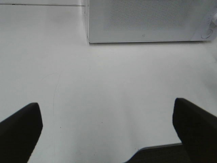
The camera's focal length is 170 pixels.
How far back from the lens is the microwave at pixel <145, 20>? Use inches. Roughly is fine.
19 in

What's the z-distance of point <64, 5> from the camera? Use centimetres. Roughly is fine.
70 cm

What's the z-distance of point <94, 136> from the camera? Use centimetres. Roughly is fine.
35 cm

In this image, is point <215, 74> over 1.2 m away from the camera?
Nope

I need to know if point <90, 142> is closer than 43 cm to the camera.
Yep

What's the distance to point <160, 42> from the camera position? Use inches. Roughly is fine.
23 in

